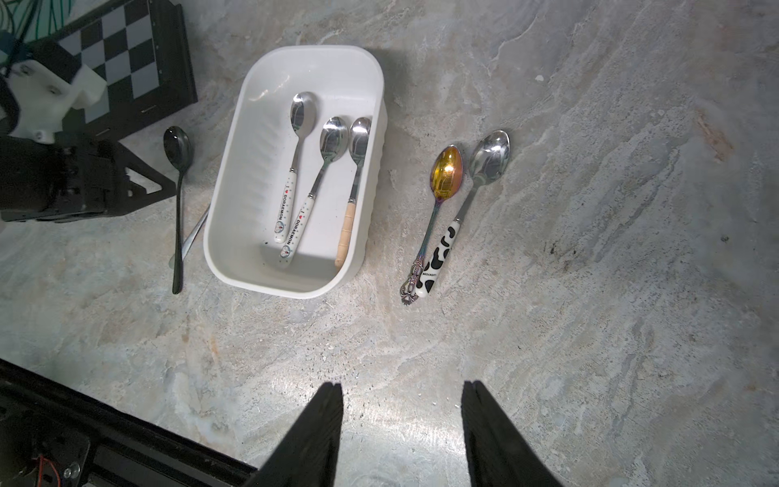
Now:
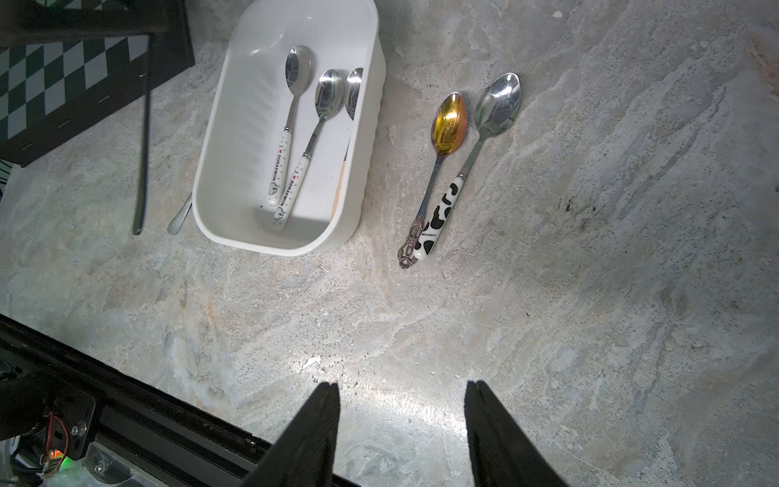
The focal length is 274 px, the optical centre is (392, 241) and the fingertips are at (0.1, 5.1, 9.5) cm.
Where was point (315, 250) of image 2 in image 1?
[325, 292]
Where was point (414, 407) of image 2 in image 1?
[417, 437]
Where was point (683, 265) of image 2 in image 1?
[650, 303]
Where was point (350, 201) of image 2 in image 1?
[359, 242]
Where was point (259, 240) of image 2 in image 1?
[267, 278]
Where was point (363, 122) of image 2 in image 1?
[371, 168]
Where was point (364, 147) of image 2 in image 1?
[370, 190]
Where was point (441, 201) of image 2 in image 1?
[440, 243]
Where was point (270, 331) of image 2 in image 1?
[275, 365]
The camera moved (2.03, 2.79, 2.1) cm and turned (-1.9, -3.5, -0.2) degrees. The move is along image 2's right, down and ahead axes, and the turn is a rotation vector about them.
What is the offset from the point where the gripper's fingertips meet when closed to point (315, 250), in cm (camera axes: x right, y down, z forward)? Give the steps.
In image 1: (325, 292)
Lens distortion: small, but non-square pixels can throw off triangulation
Depth ~ 22.7 cm
Right of the camera = (x - centre x) * depth / focal length = (315 - 392) * 22.7 / 274 = -6.4 cm
Down from the camera = (y - centre y) * depth / focal length = (250 - 241) * 22.7 / 274 = 0.7 cm
From the fingertips = (right, down, depth) - fingertips = (-6.4, 0.7, 22.7) - (0.1, 5.1, 9.5) = (-6.5, -4.4, 13.2) cm
Would the fingertips close on that exact spot? no
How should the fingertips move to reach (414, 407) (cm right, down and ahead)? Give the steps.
In image 1: (417, 437)
Lens distortion: small
With the camera's turn undone = (417, 437) rotated by (1.9, 3.5, 0.2) degrees = (433, 425)
Parallax in x = 433 - 414 = 19 px
Pixels from centre = 433 - 392 = 41 px
Depth = (focal length * move right - pixels from centre * move ahead) / parallax = (274 * 2.03 - 41 * 2.1) / 19 = (556.22 - 86.1) / 19 = 470.12 / 19 = 24.7 cm
Right of the camera ~ 2.0 cm
Down from the camera ~ 14.0 cm
From the fingertips = (right, down, depth) - fingertips = (2.0, 14.0, 24.7) - (0.1, 5.1, 9.5) = (1.9, 8.9, 15.2) cm
Would the fingertips close on that exact spot? no
